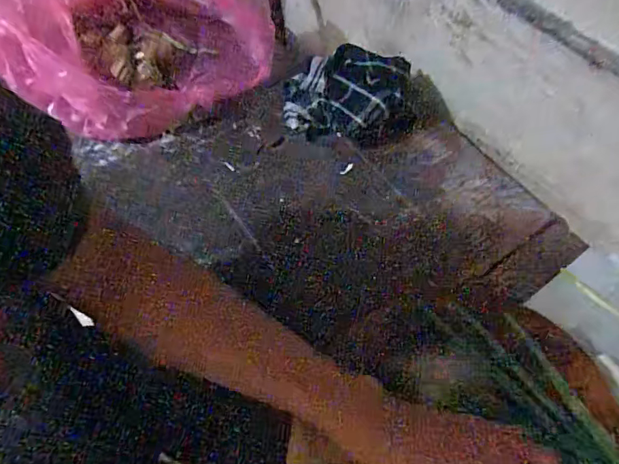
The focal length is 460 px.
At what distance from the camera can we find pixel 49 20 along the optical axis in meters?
0.602

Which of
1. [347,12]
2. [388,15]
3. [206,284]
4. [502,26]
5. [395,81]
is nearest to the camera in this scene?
[206,284]

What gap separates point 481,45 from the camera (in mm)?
494

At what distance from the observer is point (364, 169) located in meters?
0.533

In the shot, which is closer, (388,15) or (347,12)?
(388,15)

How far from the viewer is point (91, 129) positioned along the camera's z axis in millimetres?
556

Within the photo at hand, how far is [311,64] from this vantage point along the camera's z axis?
23.17 inches

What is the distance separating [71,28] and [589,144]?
65.4cm

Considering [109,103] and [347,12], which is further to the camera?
[347,12]

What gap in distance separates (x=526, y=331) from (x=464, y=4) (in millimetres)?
342

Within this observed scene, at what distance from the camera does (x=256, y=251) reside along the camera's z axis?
0.469 metres

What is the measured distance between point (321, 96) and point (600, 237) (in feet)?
1.169

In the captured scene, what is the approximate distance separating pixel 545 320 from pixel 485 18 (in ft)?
1.029

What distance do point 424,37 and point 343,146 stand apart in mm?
178

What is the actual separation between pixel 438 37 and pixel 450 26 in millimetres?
28

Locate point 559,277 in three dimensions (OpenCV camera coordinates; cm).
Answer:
(25.5, 4.6, 46.3)

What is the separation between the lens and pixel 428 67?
22.78 inches

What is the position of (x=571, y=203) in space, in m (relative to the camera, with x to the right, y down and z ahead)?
(0.299, -0.034, 0.513)

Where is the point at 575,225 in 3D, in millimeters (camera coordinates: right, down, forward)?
(306, -8, 519)

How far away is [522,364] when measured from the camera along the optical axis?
1.272 ft

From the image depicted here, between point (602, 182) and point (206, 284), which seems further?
point (602, 182)

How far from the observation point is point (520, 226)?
1.650 ft

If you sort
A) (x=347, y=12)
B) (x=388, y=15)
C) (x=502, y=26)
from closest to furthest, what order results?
(x=502, y=26) < (x=388, y=15) < (x=347, y=12)
